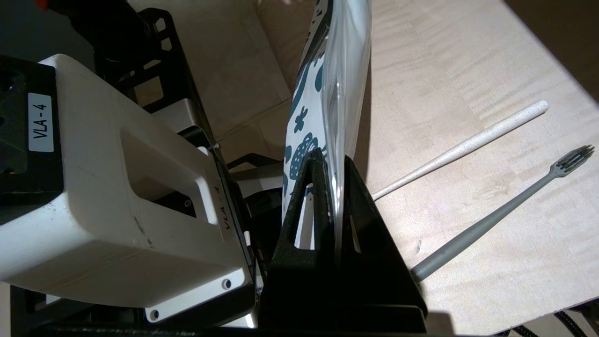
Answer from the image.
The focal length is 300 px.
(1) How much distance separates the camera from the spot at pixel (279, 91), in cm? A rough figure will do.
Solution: 123
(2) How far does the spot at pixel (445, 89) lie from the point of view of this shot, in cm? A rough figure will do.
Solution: 27
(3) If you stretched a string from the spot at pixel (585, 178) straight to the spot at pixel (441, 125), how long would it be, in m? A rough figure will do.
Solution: 0.10
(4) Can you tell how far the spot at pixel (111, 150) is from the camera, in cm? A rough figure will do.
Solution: 21
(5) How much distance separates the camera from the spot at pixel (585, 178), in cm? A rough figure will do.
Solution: 22
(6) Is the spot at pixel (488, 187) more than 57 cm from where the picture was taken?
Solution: no
